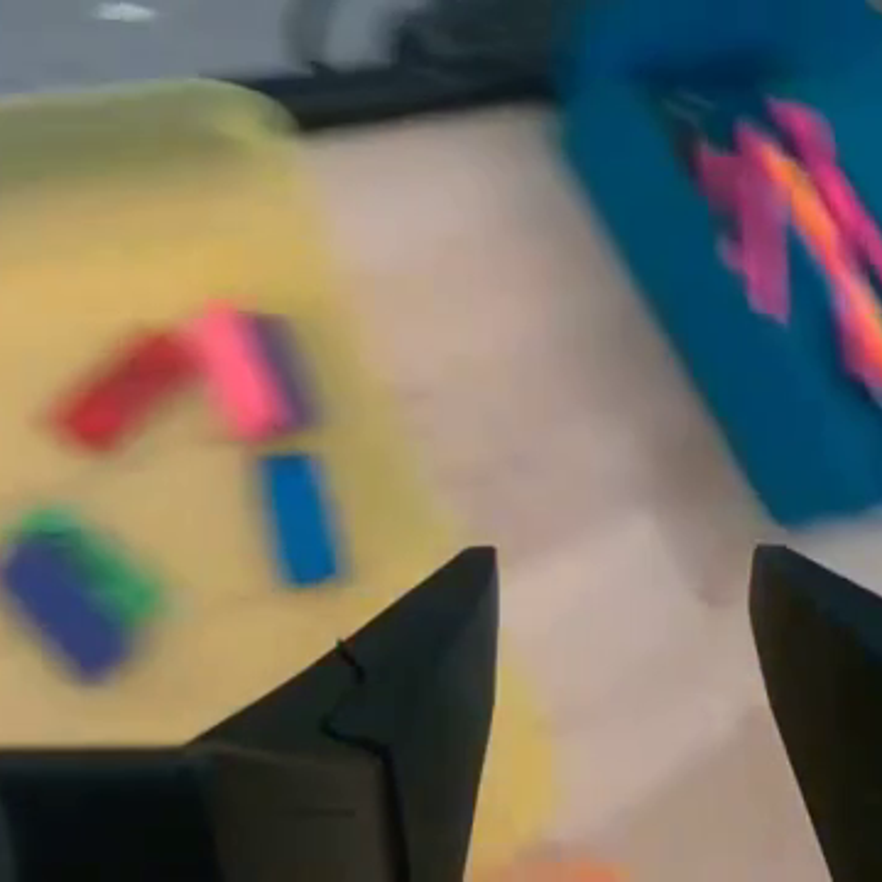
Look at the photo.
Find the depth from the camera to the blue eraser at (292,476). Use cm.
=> 28.6 centimeters.
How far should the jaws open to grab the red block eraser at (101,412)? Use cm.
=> 2.1 centimeters.
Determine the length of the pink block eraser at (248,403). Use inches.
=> 2.1 inches.
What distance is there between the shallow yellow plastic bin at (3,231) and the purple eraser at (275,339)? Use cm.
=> 9.9 centimeters.
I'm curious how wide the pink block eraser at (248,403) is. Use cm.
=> 2.1 centimeters.
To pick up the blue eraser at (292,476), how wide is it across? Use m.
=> 0.021 meters.
